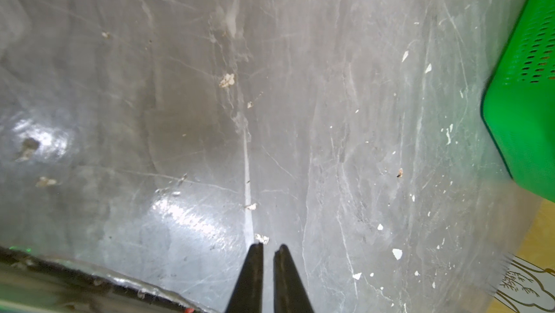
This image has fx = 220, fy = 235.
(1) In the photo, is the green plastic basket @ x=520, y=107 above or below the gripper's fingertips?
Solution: In the photo, the green plastic basket @ x=520, y=107 is above the gripper's fingertips.
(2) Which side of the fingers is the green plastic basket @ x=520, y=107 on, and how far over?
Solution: Roughly 31.0 centimeters right for the green plastic basket @ x=520, y=107.
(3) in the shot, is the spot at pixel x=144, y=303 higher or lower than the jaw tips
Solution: In the shot, the spot at pixel x=144, y=303 appears lower than the jaw tips.
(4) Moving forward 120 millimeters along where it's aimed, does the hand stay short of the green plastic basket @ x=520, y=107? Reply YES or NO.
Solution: YES
